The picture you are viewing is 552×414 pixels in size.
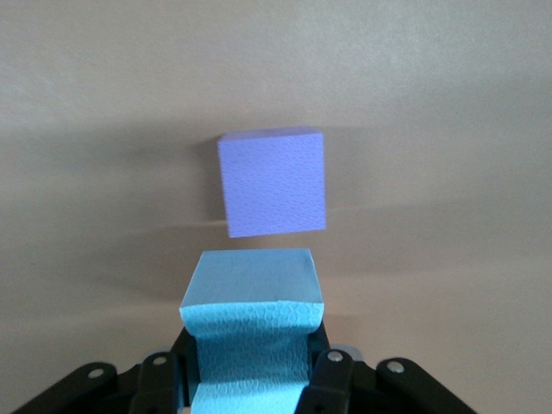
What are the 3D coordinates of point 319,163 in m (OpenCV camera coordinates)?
(0.024, -0.026, 0.192)

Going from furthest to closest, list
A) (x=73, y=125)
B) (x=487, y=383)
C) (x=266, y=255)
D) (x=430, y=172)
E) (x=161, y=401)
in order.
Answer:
(x=487, y=383)
(x=430, y=172)
(x=73, y=125)
(x=266, y=255)
(x=161, y=401)

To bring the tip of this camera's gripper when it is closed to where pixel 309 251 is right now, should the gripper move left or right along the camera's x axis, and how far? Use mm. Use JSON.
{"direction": "right", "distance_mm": 28}

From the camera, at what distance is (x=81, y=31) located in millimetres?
218

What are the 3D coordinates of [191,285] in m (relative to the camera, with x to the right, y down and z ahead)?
(-0.039, 0.034, 0.148)

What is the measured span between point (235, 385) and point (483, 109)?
0.250 meters

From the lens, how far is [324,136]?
0.247m

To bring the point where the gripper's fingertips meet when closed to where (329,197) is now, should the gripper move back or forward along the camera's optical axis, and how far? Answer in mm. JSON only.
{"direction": "forward", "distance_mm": 98}

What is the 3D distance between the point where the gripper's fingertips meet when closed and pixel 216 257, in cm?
4.3

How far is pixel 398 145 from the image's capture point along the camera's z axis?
9.91 inches

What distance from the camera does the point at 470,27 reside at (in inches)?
8.99

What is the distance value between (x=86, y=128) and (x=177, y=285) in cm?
13.9

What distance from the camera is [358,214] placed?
0.878 ft

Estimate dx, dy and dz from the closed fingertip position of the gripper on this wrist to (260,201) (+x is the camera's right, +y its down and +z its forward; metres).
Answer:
(0.000, -0.064, 0.032)

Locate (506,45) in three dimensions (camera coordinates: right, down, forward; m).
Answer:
(0.161, -0.115, 0.233)

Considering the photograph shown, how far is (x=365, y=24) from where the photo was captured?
0.224 meters

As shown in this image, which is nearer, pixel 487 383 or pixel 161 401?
pixel 161 401

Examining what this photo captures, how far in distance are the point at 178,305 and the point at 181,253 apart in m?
0.050

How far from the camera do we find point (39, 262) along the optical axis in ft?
0.877

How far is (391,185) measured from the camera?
26.2 centimetres

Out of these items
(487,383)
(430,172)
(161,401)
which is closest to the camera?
(161,401)

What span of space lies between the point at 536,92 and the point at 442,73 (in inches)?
2.93

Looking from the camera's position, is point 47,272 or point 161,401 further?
point 47,272

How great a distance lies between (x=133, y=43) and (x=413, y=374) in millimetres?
244

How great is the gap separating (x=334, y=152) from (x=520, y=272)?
20.4 cm

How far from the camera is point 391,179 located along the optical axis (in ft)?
0.853
